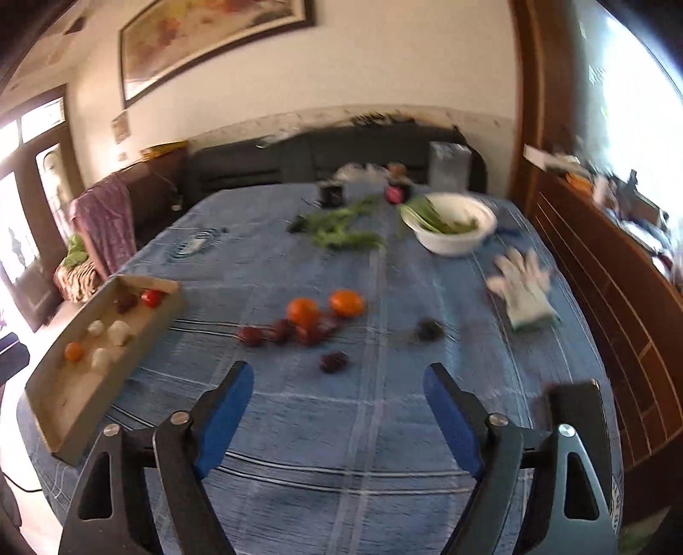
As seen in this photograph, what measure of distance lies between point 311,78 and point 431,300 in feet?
5.19

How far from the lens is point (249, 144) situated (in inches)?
52.52

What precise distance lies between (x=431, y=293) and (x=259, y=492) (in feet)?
0.95

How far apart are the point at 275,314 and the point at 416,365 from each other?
0.578ft

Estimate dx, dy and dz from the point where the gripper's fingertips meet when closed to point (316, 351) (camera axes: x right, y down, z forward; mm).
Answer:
(-22, 23, 138)

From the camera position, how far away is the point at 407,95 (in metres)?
1.13

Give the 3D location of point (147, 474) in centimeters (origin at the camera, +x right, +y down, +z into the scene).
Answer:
(-18.1, 17.1, 15.5)

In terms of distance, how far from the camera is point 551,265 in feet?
1.13

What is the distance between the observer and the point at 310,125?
1.32 meters

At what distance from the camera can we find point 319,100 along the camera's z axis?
1253 mm

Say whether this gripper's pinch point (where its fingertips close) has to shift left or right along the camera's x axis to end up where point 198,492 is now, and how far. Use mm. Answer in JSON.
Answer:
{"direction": "left", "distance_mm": 35}

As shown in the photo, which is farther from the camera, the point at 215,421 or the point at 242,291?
the point at 242,291

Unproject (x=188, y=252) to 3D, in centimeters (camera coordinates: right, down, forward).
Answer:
(-30.3, -8.5, 47.0)

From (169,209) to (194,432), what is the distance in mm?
1866

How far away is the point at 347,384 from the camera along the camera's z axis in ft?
0.77

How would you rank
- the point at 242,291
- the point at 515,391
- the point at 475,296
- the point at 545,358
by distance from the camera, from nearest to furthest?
the point at 515,391, the point at 545,358, the point at 475,296, the point at 242,291

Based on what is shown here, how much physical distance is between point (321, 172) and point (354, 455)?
4.391ft

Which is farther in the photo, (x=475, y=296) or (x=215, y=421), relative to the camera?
(x=475, y=296)

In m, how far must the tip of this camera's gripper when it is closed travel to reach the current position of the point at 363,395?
0.11

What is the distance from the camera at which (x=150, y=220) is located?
52.30 inches

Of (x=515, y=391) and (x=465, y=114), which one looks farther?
(x=465, y=114)

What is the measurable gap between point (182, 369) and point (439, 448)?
27.8 centimetres

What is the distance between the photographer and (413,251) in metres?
0.40

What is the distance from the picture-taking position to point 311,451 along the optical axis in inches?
7.40

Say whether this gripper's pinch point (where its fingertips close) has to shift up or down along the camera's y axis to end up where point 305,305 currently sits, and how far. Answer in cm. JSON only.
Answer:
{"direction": "up", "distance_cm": 2.5}

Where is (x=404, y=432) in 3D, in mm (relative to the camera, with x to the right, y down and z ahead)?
(56, 115, 193)

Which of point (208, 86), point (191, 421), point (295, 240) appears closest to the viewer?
point (191, 421)
